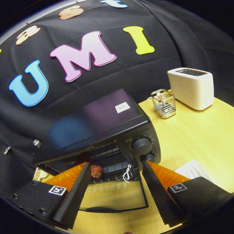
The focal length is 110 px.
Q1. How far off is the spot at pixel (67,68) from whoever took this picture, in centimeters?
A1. 53.1 cm

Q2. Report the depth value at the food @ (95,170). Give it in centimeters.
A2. 24.6 cm

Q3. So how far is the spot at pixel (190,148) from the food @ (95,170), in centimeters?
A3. 27.9 cm

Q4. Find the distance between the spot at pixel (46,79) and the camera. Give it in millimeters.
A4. 526 mm

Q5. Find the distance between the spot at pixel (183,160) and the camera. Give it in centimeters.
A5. 22.8 cm

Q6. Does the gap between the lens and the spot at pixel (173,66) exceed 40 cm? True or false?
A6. True

